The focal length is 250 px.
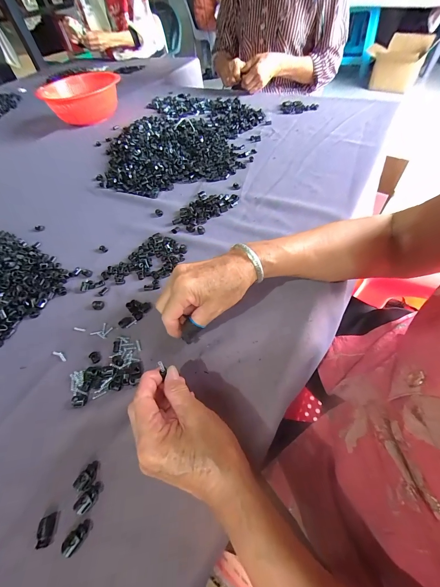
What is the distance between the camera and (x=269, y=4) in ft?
2.481

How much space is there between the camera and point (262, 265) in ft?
0.935

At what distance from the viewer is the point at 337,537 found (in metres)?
0.257

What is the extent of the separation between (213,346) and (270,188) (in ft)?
1.127

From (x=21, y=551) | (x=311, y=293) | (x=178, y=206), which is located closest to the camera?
(x=21, y=551)

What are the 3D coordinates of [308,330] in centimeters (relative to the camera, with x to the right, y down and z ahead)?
(11.2, 4.7, 31.8)

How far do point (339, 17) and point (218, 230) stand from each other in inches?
32.47

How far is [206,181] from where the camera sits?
1.751 ft

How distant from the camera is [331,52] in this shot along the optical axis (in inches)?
30.77

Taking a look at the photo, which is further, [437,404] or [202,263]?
[202,263]

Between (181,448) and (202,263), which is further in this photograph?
(202,263)

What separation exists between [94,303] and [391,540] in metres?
0.418

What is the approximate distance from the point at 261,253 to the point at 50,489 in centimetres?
32.0

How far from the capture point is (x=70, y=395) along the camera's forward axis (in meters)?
0.294

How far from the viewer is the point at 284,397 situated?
276 mm

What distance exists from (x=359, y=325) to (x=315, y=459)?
20.4cm

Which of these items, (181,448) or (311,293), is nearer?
(181,448)

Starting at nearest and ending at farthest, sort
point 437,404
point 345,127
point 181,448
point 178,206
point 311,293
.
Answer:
point 437,404 < point 181,448 < point 311,293 < point 178,206 < point 345,127

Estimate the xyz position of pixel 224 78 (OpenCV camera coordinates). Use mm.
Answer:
(14, -741, 865)

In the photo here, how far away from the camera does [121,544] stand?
20.9 centimetres

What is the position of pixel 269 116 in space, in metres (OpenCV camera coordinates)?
(0.139, -0.497, 0.703)

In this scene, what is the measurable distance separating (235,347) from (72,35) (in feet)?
5.355

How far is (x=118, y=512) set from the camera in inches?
8.88
